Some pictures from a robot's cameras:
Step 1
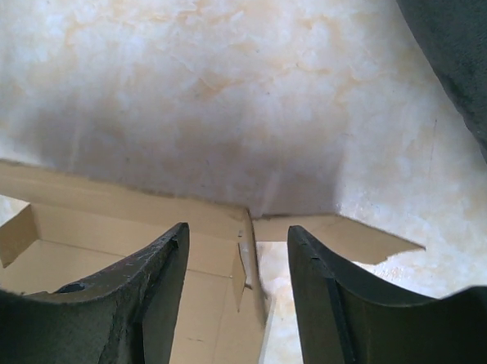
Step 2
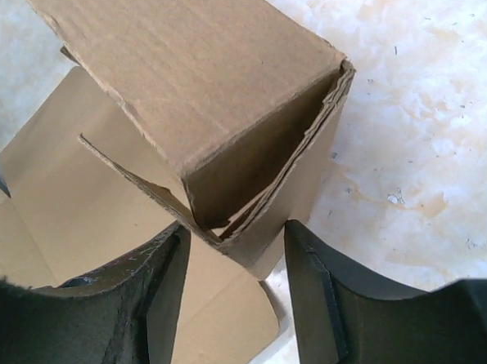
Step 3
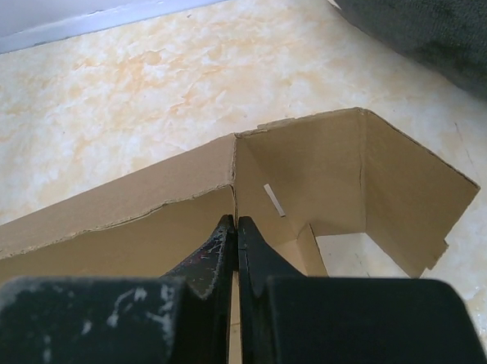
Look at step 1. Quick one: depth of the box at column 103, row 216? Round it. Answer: The box at column 103, row 216 appears at a camera distance of 41 cm.
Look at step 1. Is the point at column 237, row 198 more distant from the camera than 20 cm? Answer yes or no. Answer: yes
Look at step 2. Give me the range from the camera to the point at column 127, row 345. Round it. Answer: Relative to the camera, the point at column 127, row 345 sits at a depth of 7 cm.
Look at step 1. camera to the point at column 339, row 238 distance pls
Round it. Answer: Along the camera's viewing axis, the point at column 339, row 238 is 39 cm out.
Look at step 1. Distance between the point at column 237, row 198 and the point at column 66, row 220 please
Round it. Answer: Between the point at column 237, row 198 and the point at column 66, row 220, the distance is 23 cm.
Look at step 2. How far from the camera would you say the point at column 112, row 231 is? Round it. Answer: The range from the camera to the point at column 112, row 231 is 32 cm.
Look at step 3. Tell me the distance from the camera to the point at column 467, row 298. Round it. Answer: The distance from the camera to the point at column 467, row 298 comes out to 26 cm.
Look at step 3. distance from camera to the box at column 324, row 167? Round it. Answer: Along the camera's viewing axis, the box at column 324, row 167 is 22 cm out.
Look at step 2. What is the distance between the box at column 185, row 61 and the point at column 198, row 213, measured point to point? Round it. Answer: Going straight from the box at column 185, row 61 to the point at column 198, row 213 covers 4 cm.
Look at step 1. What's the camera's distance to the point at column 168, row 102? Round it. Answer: Measured from the camera, the point at column 168, row 102 is 40 cm away.
